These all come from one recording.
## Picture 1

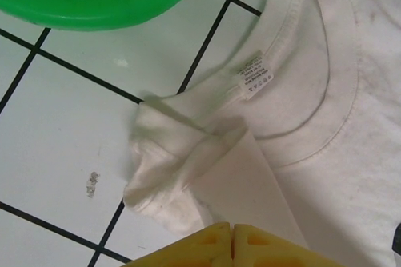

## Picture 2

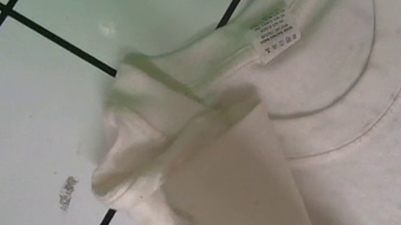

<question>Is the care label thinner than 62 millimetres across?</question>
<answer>yes</answer>
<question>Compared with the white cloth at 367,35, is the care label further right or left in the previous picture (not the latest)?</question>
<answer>left</answer>
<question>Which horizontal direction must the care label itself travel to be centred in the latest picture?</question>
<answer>left</answer>
